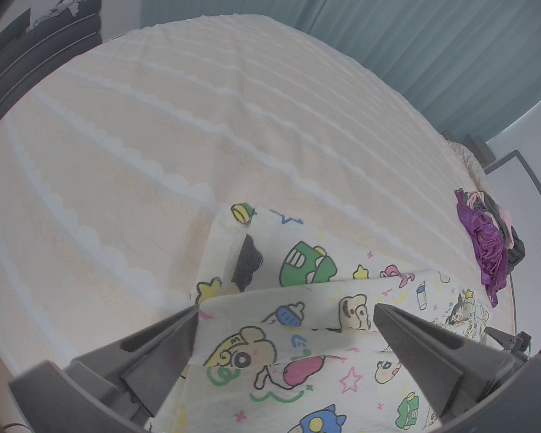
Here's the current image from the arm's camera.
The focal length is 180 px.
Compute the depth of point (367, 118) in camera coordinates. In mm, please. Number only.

347

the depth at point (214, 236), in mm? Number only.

135

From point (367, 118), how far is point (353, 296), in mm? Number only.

397

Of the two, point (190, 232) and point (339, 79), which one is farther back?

point (339, 79)

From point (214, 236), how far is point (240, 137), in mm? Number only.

119

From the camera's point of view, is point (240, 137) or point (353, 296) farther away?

point (240, 137)

